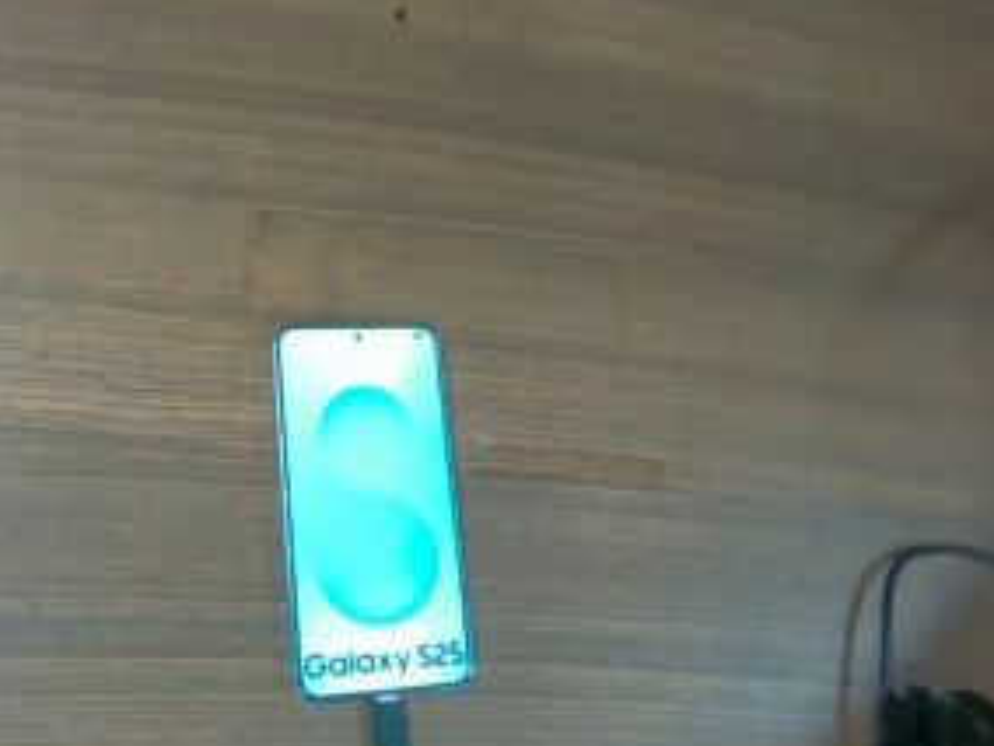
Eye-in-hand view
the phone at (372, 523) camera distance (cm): 45.0
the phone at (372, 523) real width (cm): 7.1
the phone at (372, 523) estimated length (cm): 14.5
